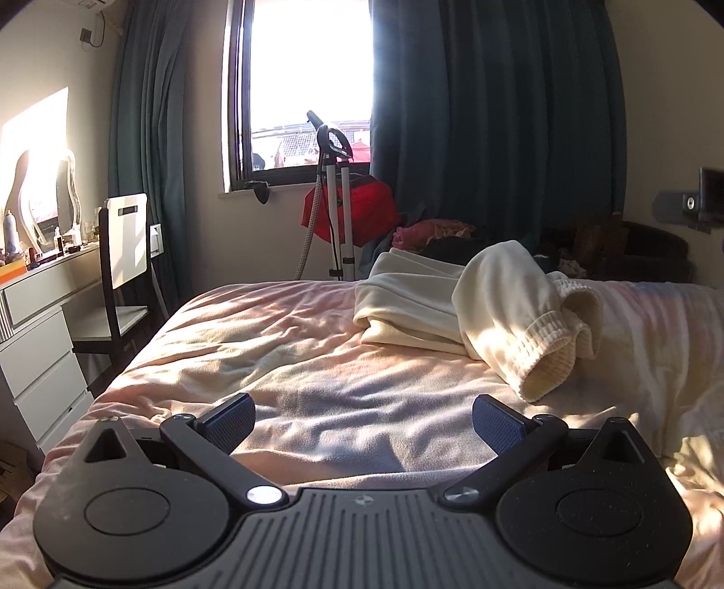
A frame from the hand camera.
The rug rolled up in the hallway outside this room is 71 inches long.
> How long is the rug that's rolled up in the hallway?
The rug in the hallway is 71 inches long.
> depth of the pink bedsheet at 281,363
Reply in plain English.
Roughly 46.5 centimeters.
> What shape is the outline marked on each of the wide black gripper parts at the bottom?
Oval, nearly round
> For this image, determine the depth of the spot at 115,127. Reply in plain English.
Looks like 137.3 centimeters.
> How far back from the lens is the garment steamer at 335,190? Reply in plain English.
About 115.9 centimeters.
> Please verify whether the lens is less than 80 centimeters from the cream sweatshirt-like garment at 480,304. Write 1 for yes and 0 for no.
1
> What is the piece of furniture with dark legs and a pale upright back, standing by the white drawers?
Chair
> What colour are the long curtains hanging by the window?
The curtains are dark blue-teal.
